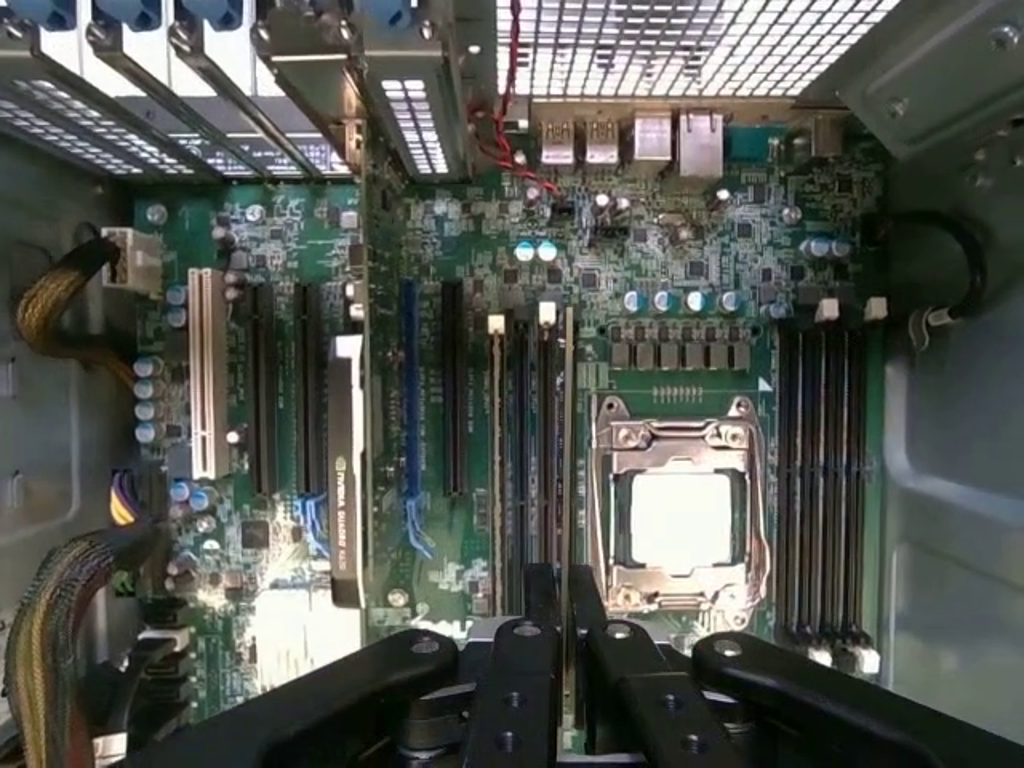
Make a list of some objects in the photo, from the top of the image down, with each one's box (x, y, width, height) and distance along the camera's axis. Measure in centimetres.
green computer motherboard: [136, 128, 749, 590], 27.0 cm
black cable: [891, 210, 98, 110], 21.7 cm
metal expansion slot cover: [187, 269, 43, 209], 25.2 cm
black braided cable bundle: [5, 520, 152, 248], 18.8 cm
black cable: [101, 638, 73, 96], 25.4 cm

